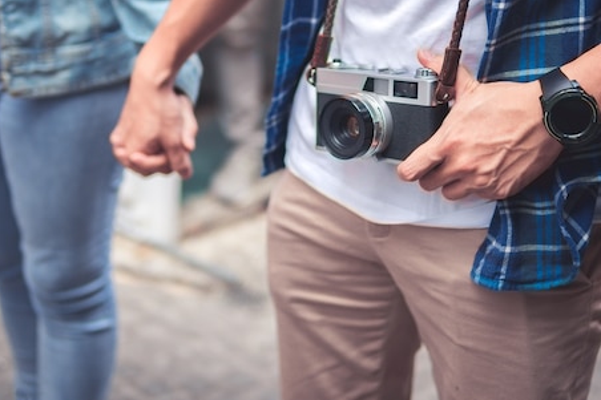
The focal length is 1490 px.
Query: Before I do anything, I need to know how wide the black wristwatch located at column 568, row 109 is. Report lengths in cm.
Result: roughly 4.9cm
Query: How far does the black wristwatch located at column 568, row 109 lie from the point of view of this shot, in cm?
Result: roughly 132.3cm
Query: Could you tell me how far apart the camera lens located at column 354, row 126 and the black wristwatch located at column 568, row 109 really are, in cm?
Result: roughly 22.4cm
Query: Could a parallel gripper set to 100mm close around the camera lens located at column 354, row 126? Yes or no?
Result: yes
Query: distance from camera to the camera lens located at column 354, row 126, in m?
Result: roughly 1.447m
